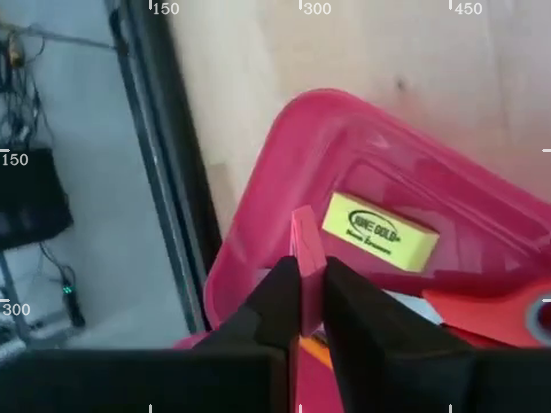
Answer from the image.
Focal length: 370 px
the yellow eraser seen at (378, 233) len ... 5.0 centimeters
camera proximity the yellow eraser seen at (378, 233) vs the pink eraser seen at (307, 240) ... the pink eraser
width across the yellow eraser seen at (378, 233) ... 2.1 centimeters
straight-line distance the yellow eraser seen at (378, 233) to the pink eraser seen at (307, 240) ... 7.0 centimeters
